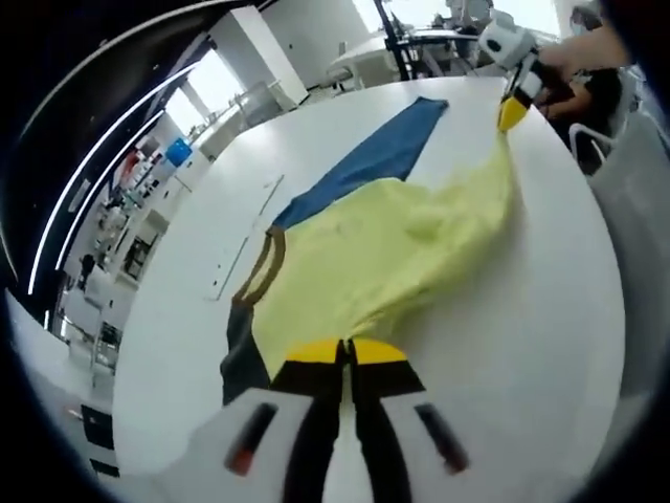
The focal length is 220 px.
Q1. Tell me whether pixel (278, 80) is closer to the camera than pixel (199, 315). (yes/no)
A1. no

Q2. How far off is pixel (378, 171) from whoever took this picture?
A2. approximately 0.32 meters

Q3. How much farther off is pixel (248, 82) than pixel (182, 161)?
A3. approximately 1.31 meters

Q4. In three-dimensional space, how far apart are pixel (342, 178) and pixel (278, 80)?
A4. approximately 3.76 meters

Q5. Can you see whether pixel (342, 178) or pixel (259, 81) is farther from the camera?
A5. pixel (259, 81)

